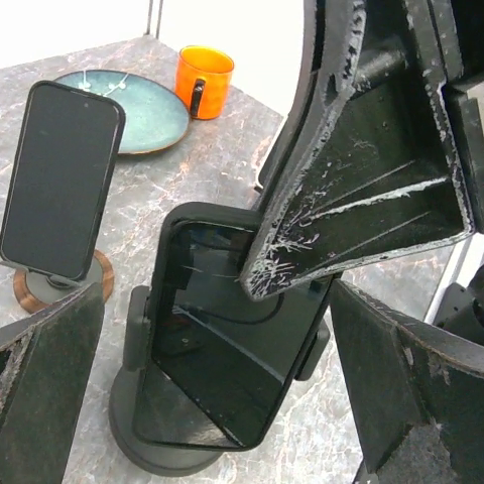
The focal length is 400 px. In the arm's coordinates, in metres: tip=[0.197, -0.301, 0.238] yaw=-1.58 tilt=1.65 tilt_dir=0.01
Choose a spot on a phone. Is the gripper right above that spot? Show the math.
Phone: at (218, 353)
Spot straight below the gripper: (205, 326)
Offset right in the picture ≈ 0.009 m
Offset up in the picture ≈ -0.003 m
Picture right, in the arm's axes = (cos(yaw), sin(yaw)) = (cos(-1.58), sin(-1.58)) = (-0.009, -1.000)
Picture up, in the arm's axes = (-sin(yaw), cos(yaw)) = (1.000, -0.009)
Move = offset right · picture right + offset up · picture up = 0.009 · (-0.009, -1.000) + (-0.003) · (1.000, -0.009) = (-0.003, -0.009) m
Target = tip + move = (0.197, -0.301) + (-0.003, -0.009) = (0.194, -0.310) m
Distance to move = √((-0.003)² + (-0.009)²) = 0.009 m
Lined up (within 0.02 m)? 0.009 < 0.02, so yes
